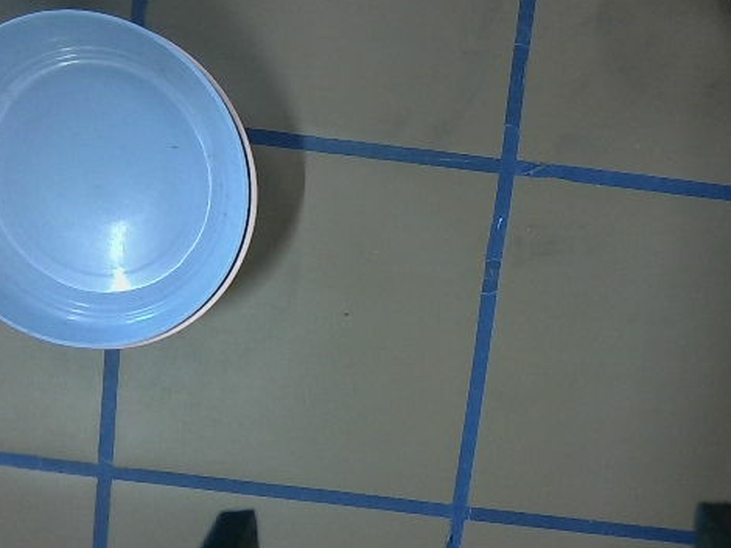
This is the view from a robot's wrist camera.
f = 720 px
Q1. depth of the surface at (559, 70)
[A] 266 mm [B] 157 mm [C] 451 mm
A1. C

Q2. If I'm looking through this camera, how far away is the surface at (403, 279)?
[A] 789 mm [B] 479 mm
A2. B

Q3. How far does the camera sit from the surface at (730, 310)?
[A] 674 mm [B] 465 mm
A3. B

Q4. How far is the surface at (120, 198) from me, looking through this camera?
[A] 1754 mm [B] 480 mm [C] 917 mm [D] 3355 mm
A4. B

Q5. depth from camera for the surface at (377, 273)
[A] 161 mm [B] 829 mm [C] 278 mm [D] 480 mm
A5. D

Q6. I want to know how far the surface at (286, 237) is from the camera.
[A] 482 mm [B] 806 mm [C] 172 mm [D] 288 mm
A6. A

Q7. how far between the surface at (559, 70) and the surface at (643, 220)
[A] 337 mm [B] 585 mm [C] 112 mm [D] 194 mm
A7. C

